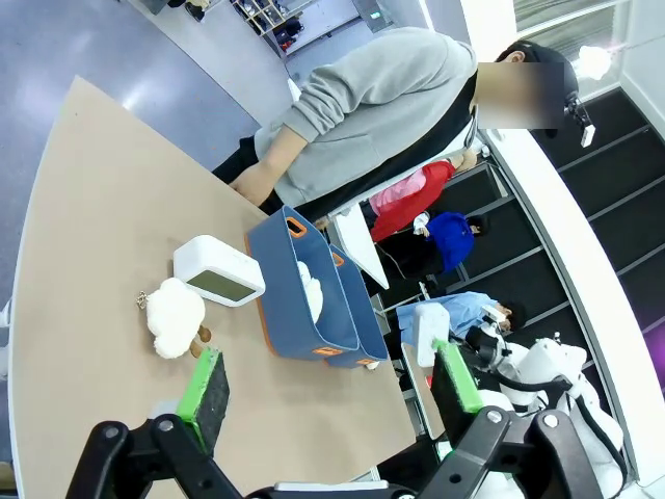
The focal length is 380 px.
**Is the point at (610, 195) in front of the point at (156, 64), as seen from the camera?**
no

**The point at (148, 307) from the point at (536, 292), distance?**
4.70 m

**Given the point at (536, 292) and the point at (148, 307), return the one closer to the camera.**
the point at (148, 307)

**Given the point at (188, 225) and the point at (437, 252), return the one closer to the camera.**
the point at (188, 225)

